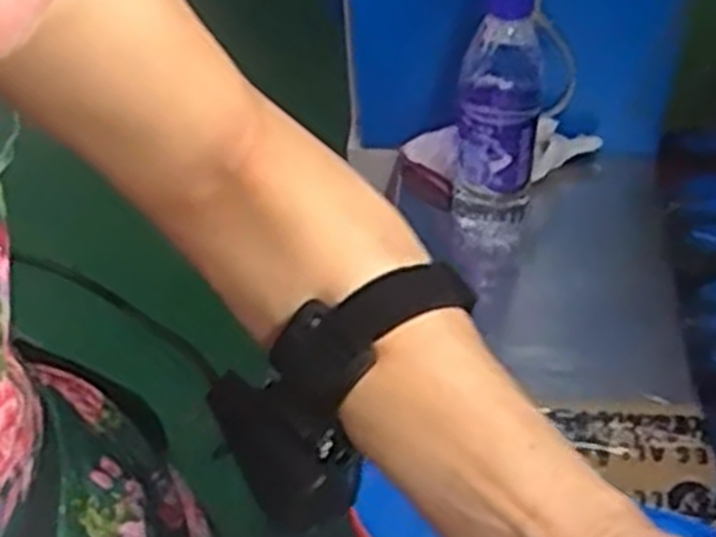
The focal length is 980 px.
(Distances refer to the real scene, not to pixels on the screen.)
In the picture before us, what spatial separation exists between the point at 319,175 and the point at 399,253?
4.7 cm

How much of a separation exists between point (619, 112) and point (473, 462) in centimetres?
64.5

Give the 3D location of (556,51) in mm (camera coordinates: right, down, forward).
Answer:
(167, -181, 810)

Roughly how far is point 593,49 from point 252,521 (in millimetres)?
544

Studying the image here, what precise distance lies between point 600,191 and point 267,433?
577 mm

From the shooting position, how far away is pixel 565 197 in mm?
875

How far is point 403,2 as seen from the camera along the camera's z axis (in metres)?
0.803

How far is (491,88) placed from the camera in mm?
741

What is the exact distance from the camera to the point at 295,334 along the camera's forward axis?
1.202 feet

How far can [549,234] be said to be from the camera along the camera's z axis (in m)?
0.854

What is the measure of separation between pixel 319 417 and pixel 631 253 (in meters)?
0.544

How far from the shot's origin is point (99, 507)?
39.6cm

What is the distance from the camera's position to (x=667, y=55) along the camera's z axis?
33.69 inches

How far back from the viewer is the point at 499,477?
0.327 m

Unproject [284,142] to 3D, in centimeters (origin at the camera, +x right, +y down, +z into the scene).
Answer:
(-2.8, -5.0, 39.0)

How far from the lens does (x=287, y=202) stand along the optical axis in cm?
37.4

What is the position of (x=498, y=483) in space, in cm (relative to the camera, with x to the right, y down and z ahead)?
(4.7, 7.1, 32.6)

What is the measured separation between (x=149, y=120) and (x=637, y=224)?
62.4 centimetres
